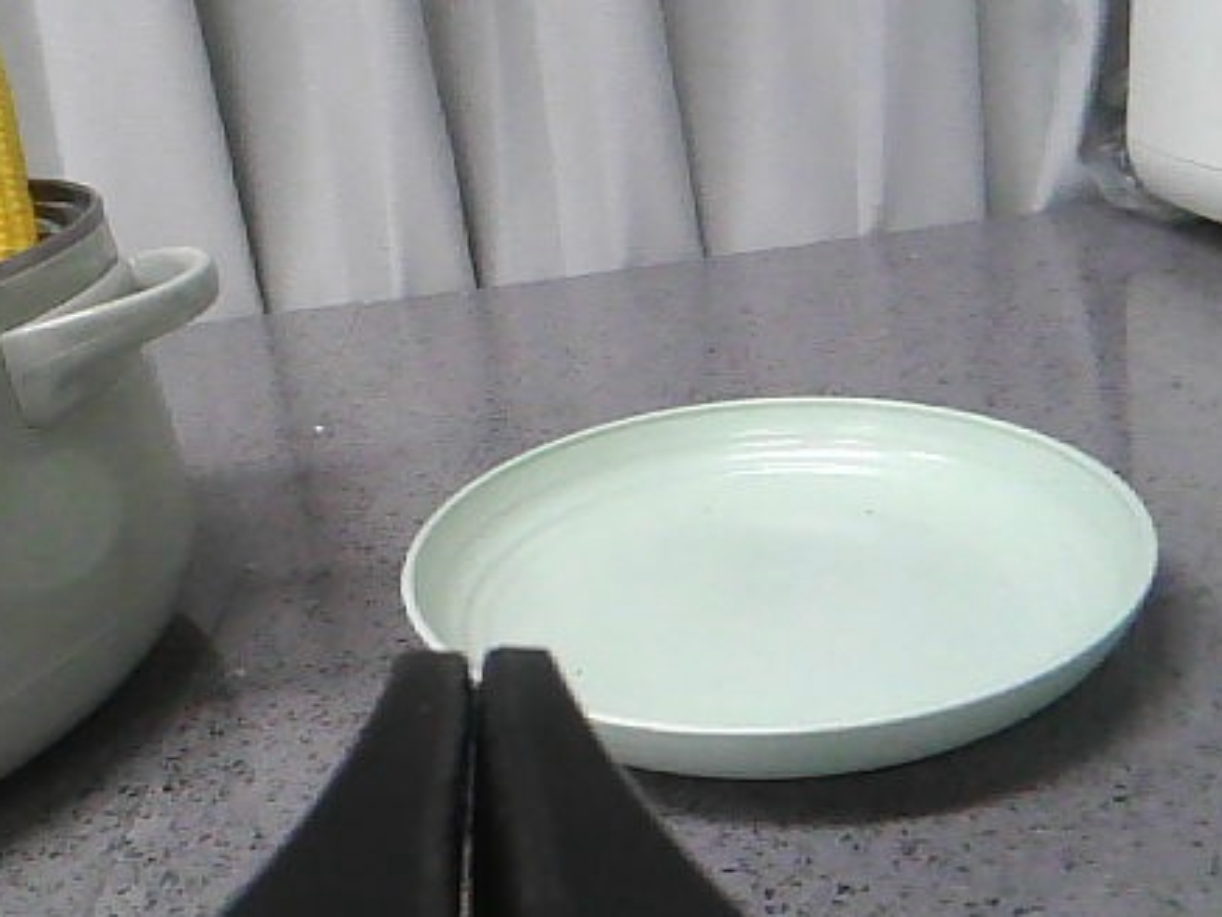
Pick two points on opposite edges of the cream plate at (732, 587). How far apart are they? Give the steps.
Actual size ≈ 18.7 cm
Edges: (404, 587), (1147, 587)
Apparent size = 1147 − 404 = 743 px
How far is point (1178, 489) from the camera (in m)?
0.432
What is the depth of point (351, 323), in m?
0.760
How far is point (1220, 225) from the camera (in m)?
0.684
